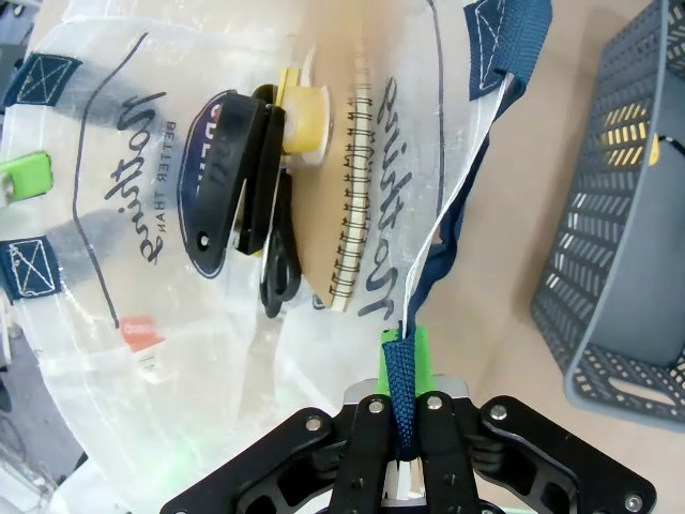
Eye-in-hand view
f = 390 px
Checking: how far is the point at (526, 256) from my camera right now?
Its depth is about 31.2 cm.
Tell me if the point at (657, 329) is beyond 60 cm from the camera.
Nope
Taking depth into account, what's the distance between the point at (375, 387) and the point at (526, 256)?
It comes to 25.3 cm.
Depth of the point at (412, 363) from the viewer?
Its depth is about 11.4 cm.
